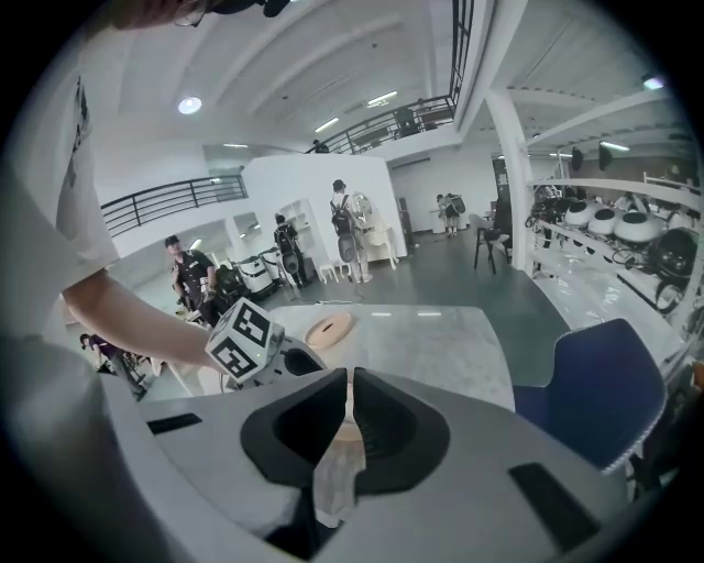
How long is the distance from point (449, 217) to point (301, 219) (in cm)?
420.9

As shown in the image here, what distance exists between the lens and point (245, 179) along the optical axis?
12.464 ft

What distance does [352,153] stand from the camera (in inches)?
163.50

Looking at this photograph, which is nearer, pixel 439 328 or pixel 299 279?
pixel 439 328

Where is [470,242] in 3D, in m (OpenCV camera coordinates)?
(2.759, -0.976, 3.352)

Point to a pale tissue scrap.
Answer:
(330, 484)

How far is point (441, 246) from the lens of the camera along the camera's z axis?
3625 mm

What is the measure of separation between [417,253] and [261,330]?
12.797 feet

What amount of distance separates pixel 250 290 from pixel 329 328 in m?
3.899

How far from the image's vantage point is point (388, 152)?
3723 mm

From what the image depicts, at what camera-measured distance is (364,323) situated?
679 millimetres

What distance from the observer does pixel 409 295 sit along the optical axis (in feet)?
7.198

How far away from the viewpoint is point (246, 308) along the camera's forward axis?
0.217 metres

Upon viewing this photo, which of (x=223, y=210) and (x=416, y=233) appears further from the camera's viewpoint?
(x=416, y=233)

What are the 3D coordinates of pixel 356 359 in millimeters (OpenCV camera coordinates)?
(15, 245, 514)

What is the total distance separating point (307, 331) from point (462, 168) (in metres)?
6.039

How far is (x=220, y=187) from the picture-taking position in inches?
144.59

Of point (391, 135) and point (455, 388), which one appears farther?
point (391, 135)
